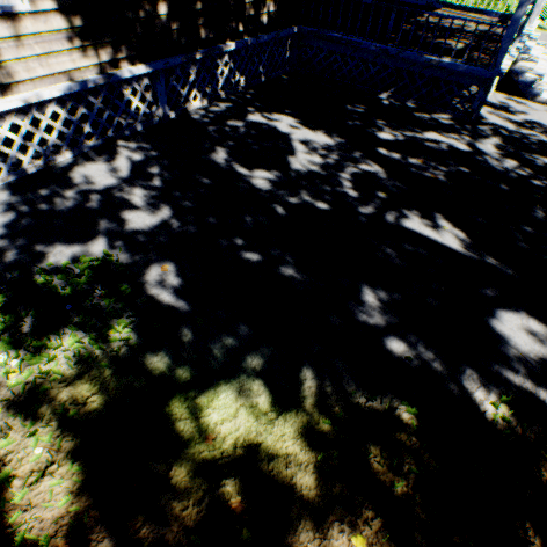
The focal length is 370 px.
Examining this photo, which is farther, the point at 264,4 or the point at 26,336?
the point at 264,4

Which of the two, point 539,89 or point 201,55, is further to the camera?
point 539,89

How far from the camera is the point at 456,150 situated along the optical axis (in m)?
7.52

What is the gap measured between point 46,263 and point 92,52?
341 centimetres

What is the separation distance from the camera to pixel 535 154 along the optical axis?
7.70 meters

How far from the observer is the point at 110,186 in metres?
5.53

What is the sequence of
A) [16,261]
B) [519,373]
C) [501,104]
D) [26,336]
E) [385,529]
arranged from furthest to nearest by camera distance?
1. [501,104]
2. [16,261]
3. [519,373]
4. [26,336]
5. [385,529]

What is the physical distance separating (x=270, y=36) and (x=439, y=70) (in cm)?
401

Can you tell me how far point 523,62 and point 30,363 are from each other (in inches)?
522

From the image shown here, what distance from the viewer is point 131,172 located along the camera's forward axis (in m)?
5.86

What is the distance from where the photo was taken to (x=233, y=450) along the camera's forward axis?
2.95 meters

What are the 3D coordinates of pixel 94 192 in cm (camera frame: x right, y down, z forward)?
(-257, -115, 536)

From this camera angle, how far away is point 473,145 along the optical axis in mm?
7767

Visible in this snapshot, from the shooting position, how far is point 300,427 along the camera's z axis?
3118 mm

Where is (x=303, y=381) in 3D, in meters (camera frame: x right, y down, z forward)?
(0.28, 1.01, 3.44)

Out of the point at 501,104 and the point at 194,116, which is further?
the point at 501,104

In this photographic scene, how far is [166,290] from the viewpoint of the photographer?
4123mm

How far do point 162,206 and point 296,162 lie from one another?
2.55 metres

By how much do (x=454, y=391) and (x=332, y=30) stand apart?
9.35 metres

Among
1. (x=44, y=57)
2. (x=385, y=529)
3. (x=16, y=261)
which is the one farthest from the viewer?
(x=44, y=57)

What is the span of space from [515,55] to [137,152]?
969cm

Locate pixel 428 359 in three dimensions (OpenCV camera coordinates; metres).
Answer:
(1.57, 0.88, 3.73)

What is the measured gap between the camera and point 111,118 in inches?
284
